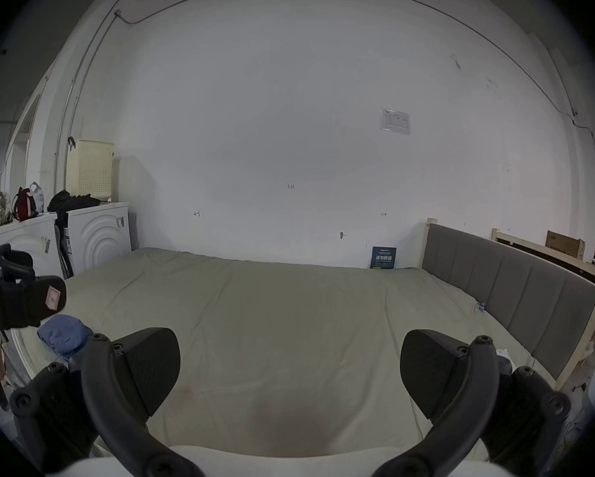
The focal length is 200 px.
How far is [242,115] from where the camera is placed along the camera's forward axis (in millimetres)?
1099

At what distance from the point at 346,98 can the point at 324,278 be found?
1128 mm

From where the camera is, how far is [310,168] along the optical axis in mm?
1161

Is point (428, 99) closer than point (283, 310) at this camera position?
No

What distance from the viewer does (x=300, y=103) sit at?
1.074 m

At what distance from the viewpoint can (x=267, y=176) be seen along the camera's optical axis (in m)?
1.178

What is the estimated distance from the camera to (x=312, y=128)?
1.109m

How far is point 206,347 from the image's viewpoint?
44.4cm

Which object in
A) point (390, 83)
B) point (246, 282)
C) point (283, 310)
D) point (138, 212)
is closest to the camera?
point (283, 310)

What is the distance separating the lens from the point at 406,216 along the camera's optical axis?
1196mm

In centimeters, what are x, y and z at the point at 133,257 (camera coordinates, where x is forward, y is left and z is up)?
(95.2, 101.7, -12.0)

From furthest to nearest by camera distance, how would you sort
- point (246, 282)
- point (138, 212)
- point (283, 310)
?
point (138, 212) → point (246, 282) → point (283, 310)

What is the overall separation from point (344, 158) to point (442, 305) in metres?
0.968

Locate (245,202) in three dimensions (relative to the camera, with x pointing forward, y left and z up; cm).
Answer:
(121.4, 32.8, 22.8)

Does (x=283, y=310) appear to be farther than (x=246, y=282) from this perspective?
No

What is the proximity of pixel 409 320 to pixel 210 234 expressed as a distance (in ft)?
4.050

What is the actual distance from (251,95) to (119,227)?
1.315m

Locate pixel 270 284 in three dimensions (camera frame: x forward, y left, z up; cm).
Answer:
(87.3, 12.1, -20.6)

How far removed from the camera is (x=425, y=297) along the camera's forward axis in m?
0.747

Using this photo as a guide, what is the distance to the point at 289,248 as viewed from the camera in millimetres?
1263

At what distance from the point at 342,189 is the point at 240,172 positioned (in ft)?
2.150

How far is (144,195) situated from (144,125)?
59.3 cm

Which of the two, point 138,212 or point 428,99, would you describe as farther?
point 138,212
